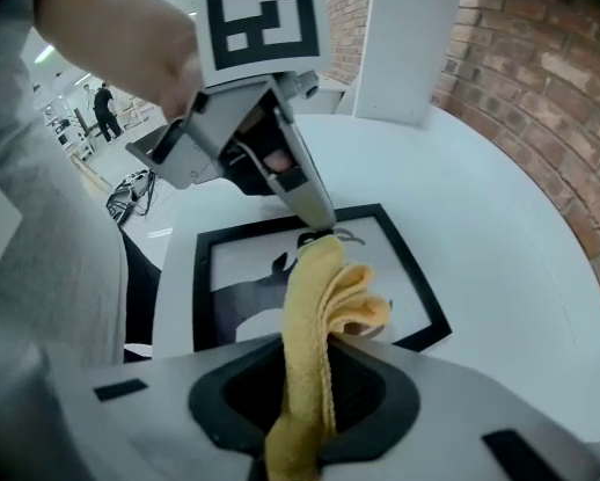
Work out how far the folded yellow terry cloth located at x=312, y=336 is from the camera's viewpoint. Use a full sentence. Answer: Looking through the camera, the folded yellow terry cloth located at x=312, y=336 is about 8.8 centimeters away.
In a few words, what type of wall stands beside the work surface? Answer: A brick wall.
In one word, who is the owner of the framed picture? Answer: Unknown.
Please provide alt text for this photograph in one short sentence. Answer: A gripper holds a folded yellow cloth above a black-framed picture on a white table.
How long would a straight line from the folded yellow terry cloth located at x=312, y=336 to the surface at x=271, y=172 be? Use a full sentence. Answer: From the folded yellow terry cloth located at x=312, y=336 to the surface at x=271, y=172 it is 10.7 centimeters.
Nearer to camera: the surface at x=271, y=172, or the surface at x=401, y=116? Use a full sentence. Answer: Weighing the surface at x=271, y=172 against the surface at x=401, y=116 for camera distance, the nearer is the surface at x=271, y=172.
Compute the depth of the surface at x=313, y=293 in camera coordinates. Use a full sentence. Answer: The z-distance from the camera to the surface at x=313, y=293 is 10.3 centimeters.
